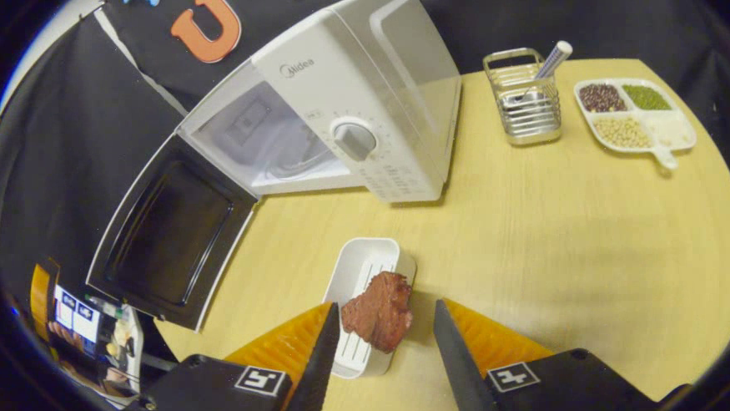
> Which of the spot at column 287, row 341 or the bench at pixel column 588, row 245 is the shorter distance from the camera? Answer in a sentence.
In the comparison between the spot at column 287, row 341 and the bench at pixel column 588, row 245, the closer to the camera is the spot at column 287, row 341.
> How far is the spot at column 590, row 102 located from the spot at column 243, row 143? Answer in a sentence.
The vector from the spot at column 590, row 102 to the spot at column 243, row 143 has a length of 0.612 m.
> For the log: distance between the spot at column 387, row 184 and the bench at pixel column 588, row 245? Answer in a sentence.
The distance separating the spot at column 387, row 184 and the bench at pixel column 588, row 245 is roughly 0.222 m.
